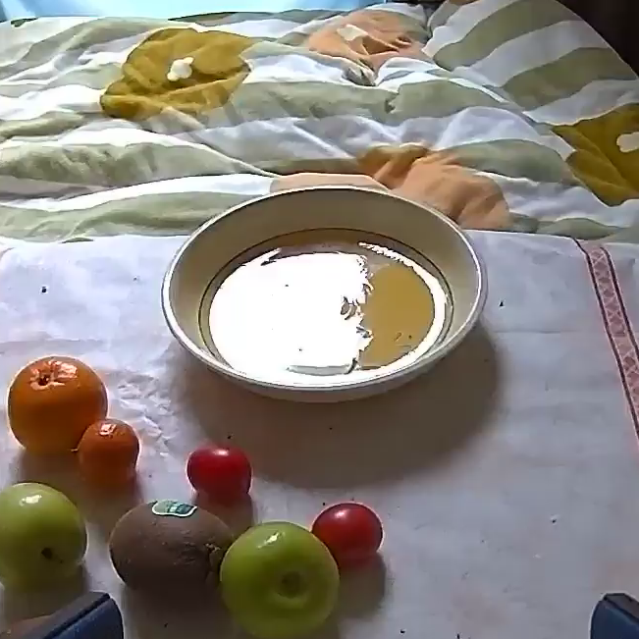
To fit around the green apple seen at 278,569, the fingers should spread 0.050 m.
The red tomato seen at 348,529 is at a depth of 0.344 m.
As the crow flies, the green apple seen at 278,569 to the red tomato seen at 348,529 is 0.050 m.
